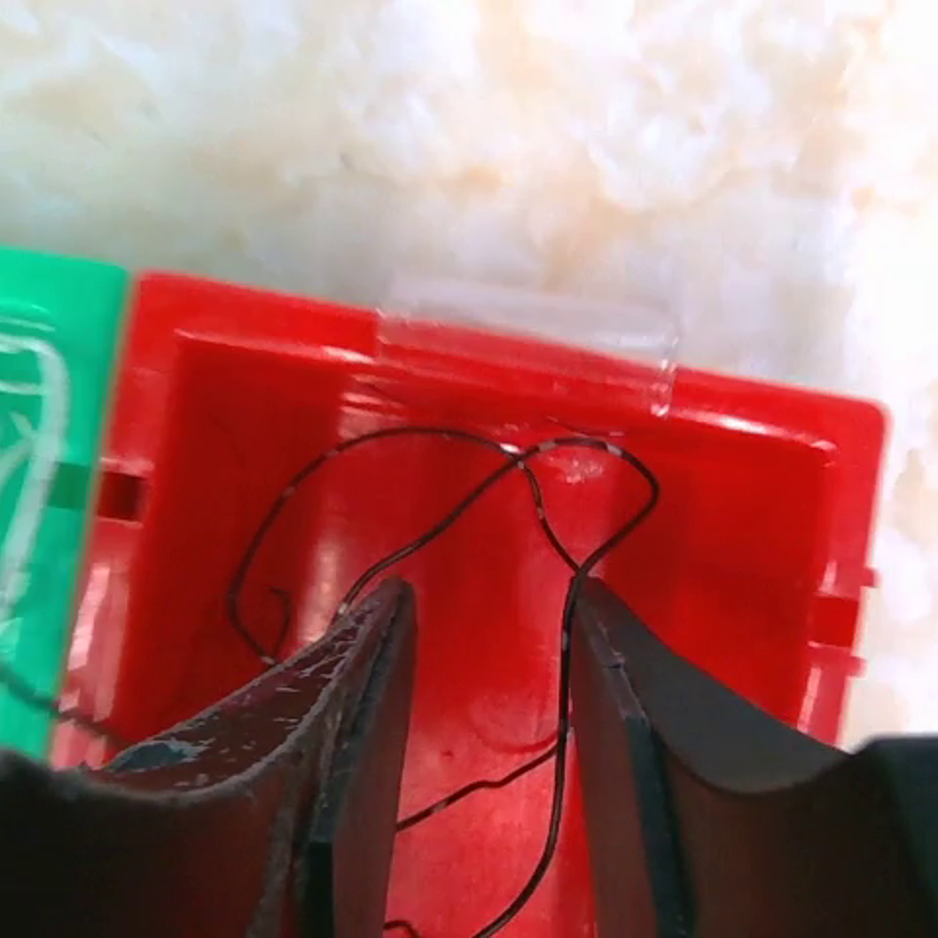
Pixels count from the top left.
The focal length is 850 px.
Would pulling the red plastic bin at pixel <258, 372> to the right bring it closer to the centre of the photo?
yes
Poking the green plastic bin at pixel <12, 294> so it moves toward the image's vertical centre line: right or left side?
left
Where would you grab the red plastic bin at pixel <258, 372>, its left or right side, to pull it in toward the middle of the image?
right
